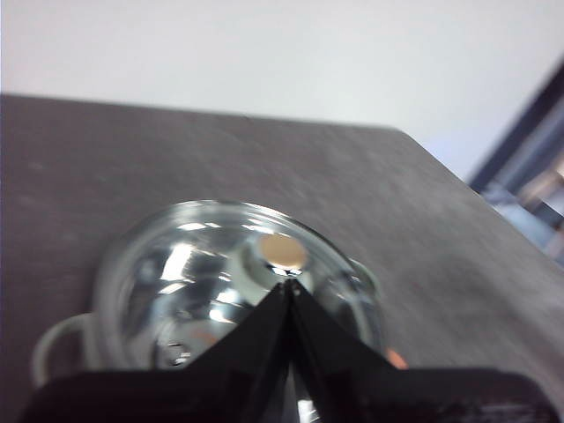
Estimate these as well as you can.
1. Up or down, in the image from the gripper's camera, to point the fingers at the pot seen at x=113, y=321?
down
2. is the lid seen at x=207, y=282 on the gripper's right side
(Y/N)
N
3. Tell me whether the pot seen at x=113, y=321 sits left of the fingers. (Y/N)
Y
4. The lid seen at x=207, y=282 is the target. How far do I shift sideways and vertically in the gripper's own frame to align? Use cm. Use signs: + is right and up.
[-7.6, -12.0]
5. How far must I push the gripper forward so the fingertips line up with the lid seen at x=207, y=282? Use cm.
21.9
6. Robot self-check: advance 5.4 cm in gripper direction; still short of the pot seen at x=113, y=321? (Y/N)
Y
